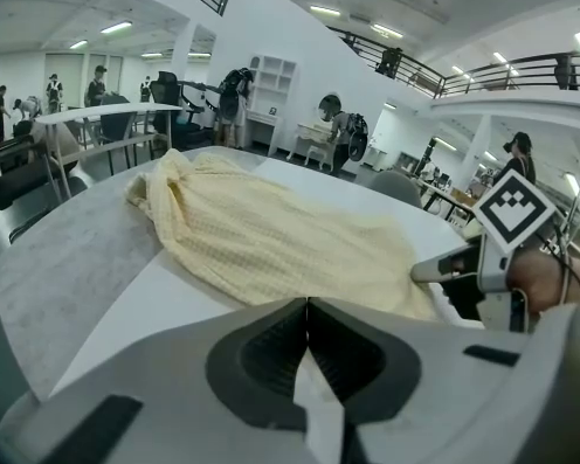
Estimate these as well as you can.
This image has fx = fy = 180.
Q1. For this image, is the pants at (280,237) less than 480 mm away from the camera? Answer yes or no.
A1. yes

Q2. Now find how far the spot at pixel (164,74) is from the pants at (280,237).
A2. 2900 mm

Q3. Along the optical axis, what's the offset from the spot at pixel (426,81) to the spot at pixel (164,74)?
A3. -1477 mm

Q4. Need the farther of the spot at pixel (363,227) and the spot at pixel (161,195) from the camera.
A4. the spot at pixel (363,227)

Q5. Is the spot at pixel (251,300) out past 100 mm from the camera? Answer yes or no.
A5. yes

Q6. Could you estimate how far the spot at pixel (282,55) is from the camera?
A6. 2420 mm

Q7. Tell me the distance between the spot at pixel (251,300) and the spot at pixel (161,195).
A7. 161 mm

